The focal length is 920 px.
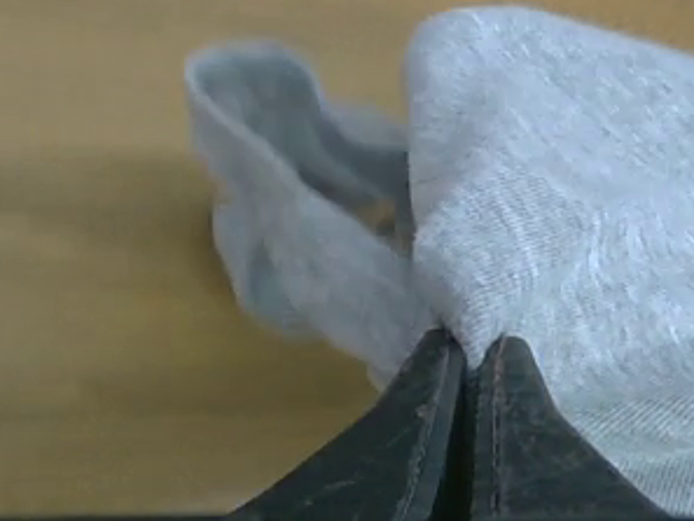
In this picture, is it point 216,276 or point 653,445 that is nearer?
point 653,445

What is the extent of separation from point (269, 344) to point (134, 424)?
67mm

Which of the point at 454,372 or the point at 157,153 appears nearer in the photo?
the point at 454,372

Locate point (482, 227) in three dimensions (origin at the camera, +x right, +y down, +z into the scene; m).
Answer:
(0.024, -0.006, 0.164)

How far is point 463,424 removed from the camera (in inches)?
4.11

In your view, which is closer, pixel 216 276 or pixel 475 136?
pixel 475 136

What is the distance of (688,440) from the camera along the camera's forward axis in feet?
0.50

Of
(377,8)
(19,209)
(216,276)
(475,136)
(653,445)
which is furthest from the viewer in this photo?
(377,8)

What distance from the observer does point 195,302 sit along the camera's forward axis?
0.41 metres

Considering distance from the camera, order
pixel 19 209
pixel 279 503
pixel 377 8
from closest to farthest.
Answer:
pixel 279 503 → pixel 19 209 → pixel 377 8

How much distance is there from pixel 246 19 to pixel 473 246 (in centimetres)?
31.6

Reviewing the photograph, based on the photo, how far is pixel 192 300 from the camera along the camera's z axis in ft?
1.36

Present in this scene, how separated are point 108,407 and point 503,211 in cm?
26.4

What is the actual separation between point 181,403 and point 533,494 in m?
0.34

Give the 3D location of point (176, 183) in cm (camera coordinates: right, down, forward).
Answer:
(-7.3, -3.4, 41.9)

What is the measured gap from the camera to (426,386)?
0.372ft

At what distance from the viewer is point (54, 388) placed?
0.39 metres

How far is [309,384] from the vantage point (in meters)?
0.43

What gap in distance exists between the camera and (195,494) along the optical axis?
402mm

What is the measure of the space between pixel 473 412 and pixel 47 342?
1.009 ft

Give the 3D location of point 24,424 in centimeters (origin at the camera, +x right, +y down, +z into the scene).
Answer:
(-12.2, 6.3, 37.8)

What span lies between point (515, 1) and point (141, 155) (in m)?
0.24

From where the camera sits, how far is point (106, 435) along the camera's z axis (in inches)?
15.37
